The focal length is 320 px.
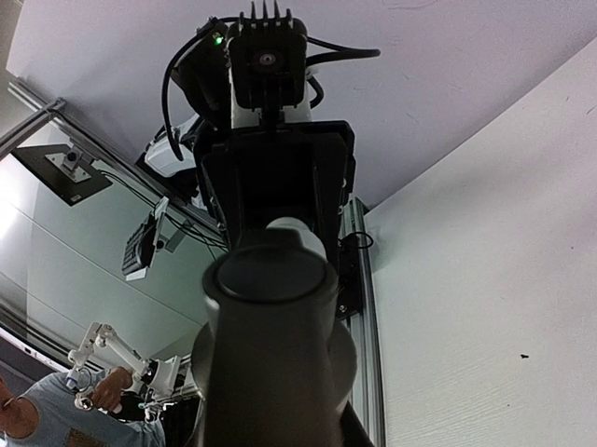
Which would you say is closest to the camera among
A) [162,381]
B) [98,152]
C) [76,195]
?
[76,195]

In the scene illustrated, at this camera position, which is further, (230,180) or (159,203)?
(159,203)

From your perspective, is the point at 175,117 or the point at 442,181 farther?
the point at 175,117

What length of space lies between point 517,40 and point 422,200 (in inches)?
15.32

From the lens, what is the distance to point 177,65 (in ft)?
0.681

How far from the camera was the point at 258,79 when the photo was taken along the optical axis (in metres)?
0.143

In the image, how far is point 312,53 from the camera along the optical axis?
20.78 inches

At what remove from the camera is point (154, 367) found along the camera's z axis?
0.958m

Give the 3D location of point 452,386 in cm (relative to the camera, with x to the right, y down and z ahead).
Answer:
(20.9, 21.0, 34.5)

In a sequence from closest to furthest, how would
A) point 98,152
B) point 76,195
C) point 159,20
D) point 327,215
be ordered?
point 327,215, point 159,20, point 76,195, point 98,152

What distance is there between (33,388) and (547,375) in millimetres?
1324

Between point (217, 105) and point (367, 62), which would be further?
point (367, 62)

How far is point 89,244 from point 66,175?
1.030m

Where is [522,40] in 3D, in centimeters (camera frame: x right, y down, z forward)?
(44.8, -35.7, 43.9)

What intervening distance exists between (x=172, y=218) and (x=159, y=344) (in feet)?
5.616

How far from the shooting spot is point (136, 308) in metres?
1.848

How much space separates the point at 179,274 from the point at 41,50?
1.247 metres

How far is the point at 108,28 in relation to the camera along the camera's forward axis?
49.4cm

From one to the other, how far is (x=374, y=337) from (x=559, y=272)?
0.306m

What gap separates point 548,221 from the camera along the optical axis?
0.353 m

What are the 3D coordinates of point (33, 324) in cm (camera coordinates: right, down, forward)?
(-265.0, 102.9, 244.4)

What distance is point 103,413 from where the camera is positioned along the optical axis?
87.4cm

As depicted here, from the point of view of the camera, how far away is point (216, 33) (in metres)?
0.198
